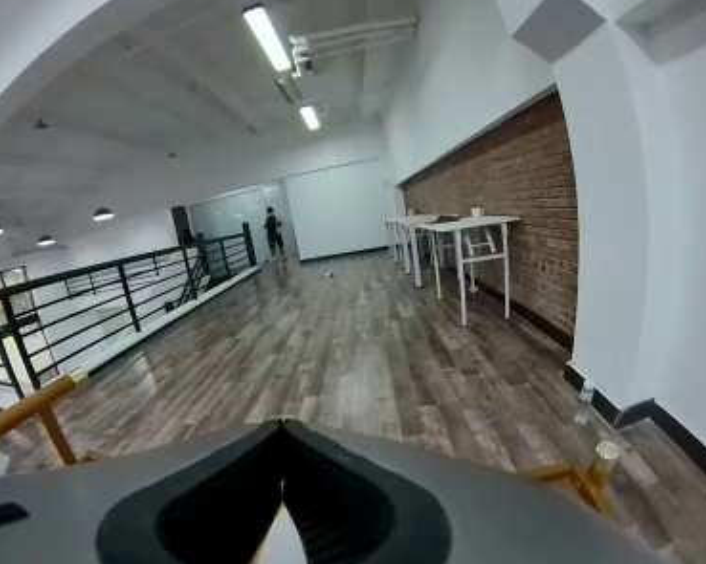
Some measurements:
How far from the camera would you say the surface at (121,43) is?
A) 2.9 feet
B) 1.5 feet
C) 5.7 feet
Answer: C
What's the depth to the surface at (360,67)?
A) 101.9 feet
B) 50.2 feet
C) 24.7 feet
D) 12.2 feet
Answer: D
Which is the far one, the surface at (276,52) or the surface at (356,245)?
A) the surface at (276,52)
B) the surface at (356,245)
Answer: B
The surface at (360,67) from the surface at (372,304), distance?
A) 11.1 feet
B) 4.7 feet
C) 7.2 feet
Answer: A
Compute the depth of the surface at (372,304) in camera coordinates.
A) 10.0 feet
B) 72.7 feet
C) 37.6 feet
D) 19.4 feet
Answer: A
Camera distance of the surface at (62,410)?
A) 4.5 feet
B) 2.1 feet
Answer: A
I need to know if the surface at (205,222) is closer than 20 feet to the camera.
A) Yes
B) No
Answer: A
